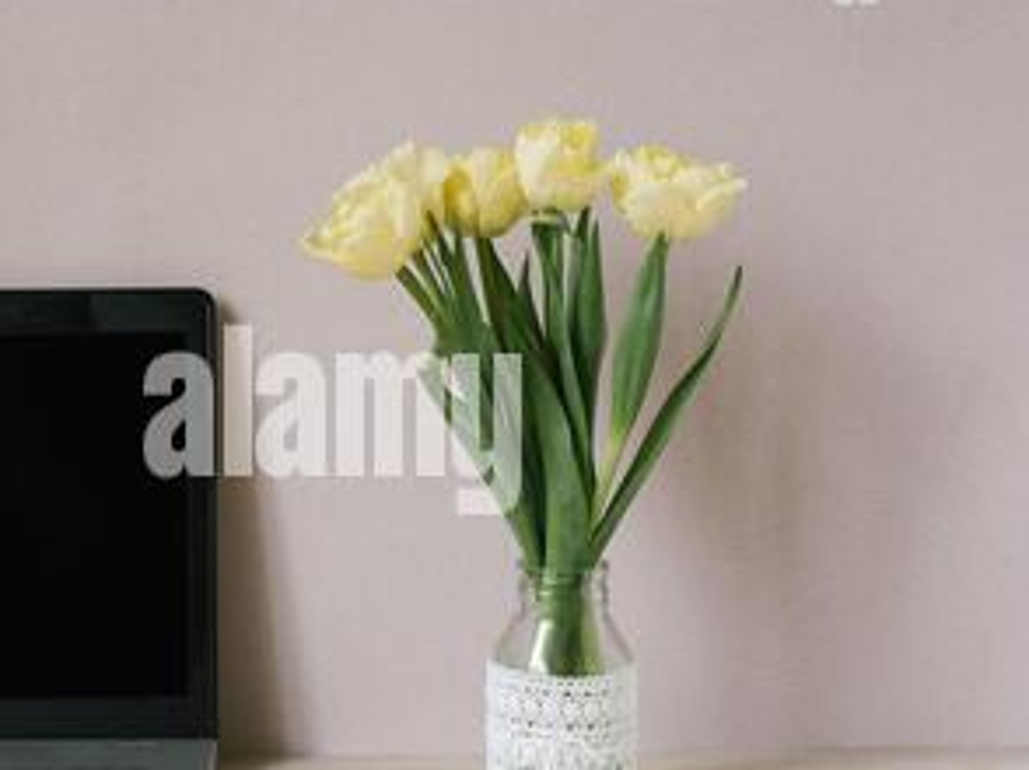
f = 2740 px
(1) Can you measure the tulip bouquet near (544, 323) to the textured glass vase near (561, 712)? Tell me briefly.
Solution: Straight line: 0.20m.
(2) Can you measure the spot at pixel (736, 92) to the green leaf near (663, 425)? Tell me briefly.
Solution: Straight line: 0.22m.
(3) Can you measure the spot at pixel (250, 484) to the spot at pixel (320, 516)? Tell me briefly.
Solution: Straight line: 0.04m.
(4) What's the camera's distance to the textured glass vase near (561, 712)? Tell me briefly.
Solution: It's roughly 1.42m from the lens.
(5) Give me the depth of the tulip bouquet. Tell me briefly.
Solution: About 1.44m from the camera.
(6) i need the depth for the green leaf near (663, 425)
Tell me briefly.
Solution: 1.45m, roughly.
